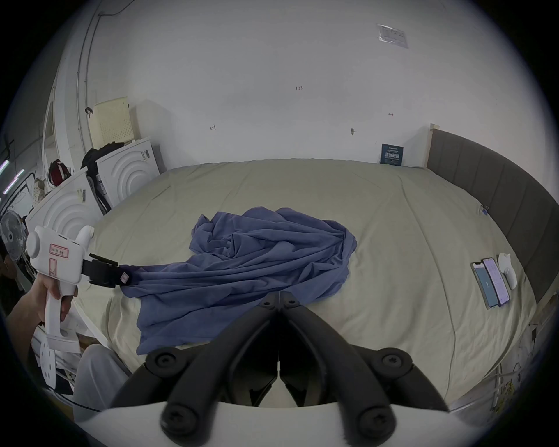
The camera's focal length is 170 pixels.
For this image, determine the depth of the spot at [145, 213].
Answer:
around 21.1 inches
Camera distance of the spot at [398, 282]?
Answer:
around 9.9 inches
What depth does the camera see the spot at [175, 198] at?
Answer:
around 23.7 inches
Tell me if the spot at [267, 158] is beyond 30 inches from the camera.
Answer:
yes
